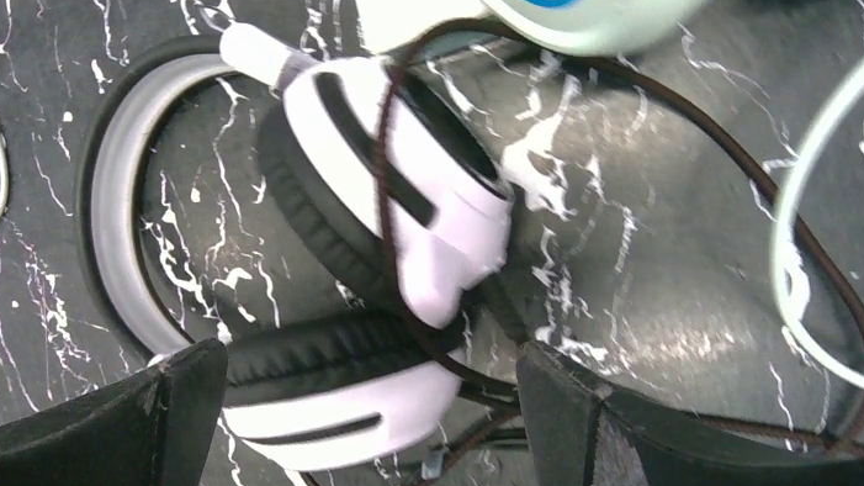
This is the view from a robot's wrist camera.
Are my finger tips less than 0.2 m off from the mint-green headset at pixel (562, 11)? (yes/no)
yes
